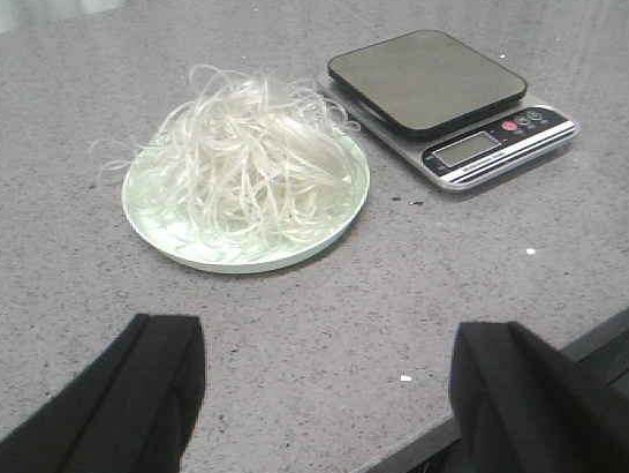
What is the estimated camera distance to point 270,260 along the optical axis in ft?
1.195

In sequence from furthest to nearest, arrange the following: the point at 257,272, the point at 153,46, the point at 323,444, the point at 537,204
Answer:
the point at 153,46, the point at 537,204, the point at 257,272, the point at 323,444

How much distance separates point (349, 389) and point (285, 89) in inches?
8.07

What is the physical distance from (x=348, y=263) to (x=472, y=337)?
0.933 ft

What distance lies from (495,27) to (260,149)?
0.411 m

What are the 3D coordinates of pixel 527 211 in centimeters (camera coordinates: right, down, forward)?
(15.9, -1.9, 41.8)

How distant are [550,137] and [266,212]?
24.2cm

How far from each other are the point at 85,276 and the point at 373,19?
1.505 feet

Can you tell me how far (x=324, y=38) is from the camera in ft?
2.082

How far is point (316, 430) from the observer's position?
304 mm

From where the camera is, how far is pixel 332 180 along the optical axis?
386 millimetres

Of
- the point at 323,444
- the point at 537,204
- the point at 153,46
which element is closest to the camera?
the point at 323,444

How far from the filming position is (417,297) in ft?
1.197

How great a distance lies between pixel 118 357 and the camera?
97 millimetres

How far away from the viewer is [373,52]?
0.528m

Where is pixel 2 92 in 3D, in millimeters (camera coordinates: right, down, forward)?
(-305, -141, 566)

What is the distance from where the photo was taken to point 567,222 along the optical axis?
1.346 feet

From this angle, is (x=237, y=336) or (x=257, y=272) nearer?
(x=237, y=336)

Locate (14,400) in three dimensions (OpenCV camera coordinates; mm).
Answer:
(-167, 91, 325)

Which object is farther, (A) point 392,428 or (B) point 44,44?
(B) point 44,44

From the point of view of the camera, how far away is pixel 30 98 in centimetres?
55.7

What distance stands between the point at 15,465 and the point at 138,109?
19.86 inches

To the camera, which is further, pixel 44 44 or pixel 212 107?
pixel 44 44
